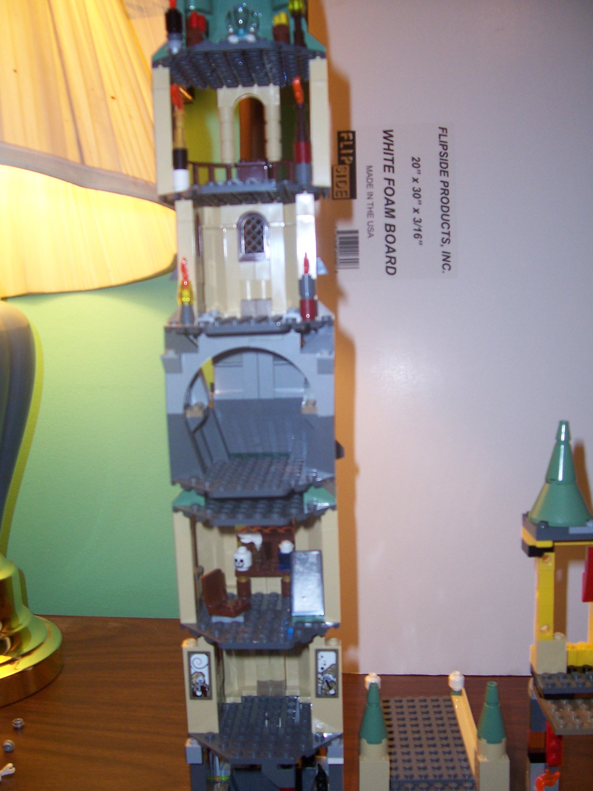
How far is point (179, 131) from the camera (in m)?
0.351
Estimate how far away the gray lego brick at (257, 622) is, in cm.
40.1
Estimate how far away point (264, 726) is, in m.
0.416
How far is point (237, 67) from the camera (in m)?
0.369
